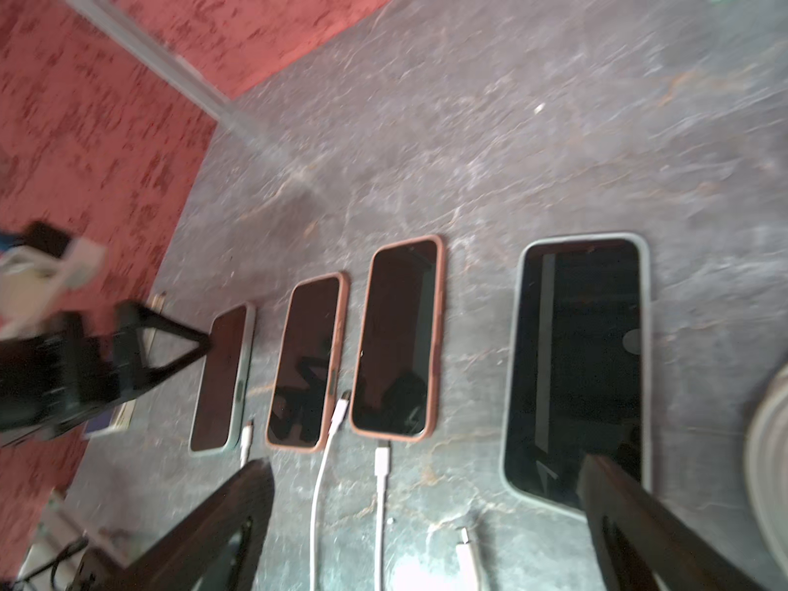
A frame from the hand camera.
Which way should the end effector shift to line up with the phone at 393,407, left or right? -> left
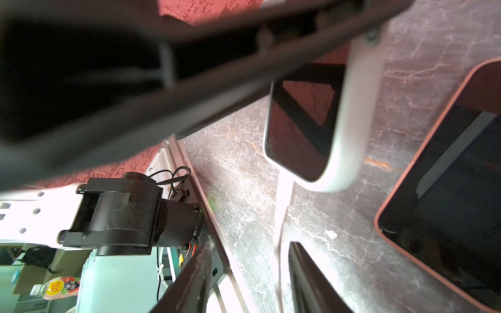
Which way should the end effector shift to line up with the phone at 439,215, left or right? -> right
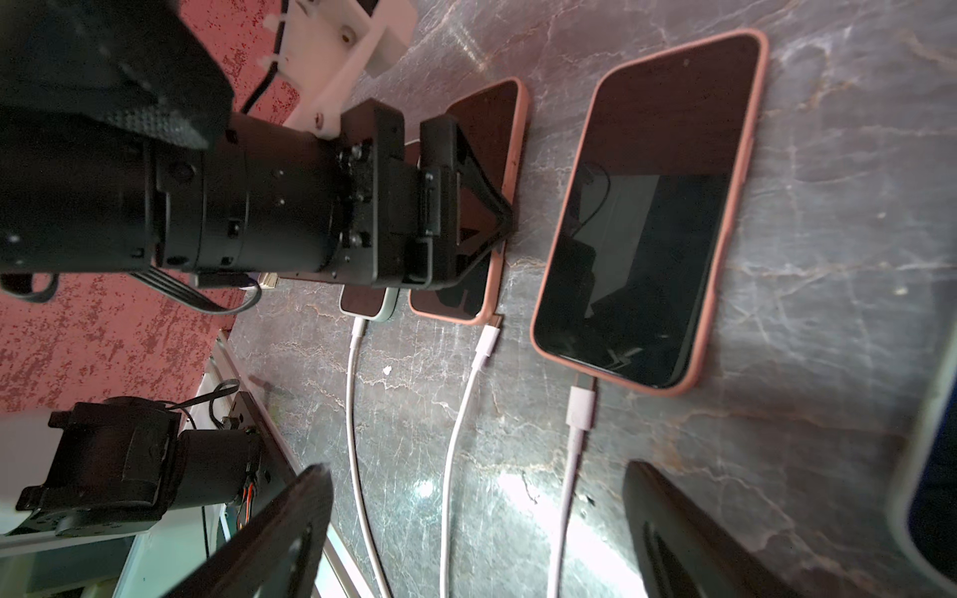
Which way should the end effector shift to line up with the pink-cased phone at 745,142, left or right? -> right
